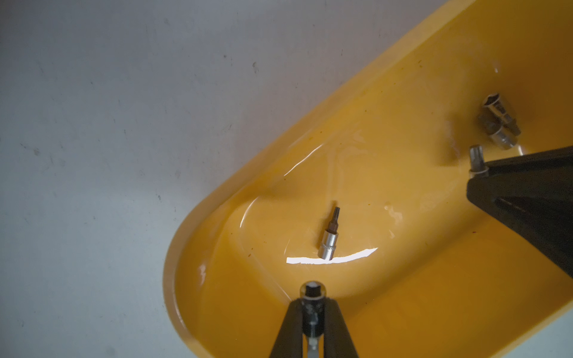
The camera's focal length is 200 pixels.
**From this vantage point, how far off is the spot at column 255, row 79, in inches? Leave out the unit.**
5.3

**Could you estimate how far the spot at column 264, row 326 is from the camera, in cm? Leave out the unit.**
13.8

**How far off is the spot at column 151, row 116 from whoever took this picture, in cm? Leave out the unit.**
13.3

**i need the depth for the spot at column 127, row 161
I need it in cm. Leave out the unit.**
13.8

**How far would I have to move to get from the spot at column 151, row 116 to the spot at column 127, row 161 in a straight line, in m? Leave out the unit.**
0.034

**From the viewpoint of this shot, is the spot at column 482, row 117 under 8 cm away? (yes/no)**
No.

